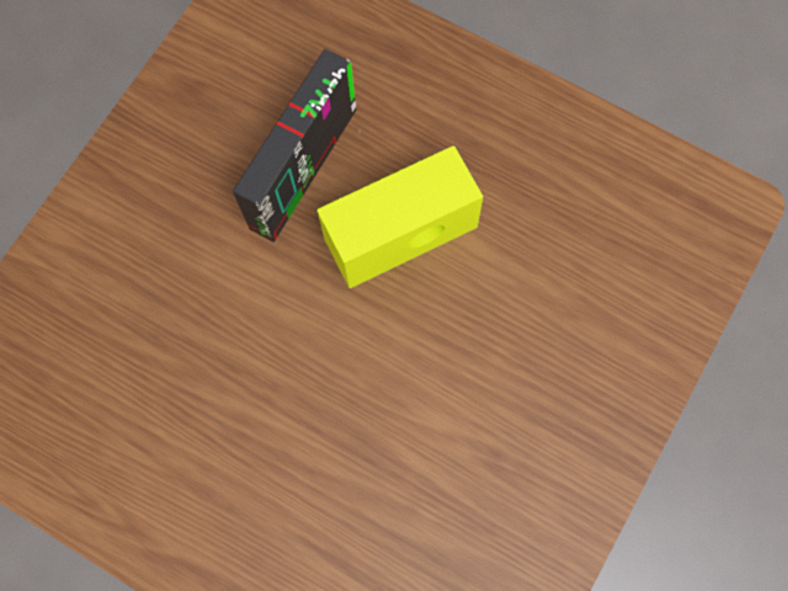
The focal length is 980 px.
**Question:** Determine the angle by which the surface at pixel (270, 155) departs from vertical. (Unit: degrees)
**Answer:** 90

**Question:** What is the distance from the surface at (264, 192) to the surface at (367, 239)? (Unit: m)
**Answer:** 0.06

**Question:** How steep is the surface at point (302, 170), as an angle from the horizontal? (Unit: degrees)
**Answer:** 90

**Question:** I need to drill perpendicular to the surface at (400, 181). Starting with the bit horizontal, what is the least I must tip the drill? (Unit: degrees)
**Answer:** 90

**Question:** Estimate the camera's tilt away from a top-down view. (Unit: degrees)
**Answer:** 17

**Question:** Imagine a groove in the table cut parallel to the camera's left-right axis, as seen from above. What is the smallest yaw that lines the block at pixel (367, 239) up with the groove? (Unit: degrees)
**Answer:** 27

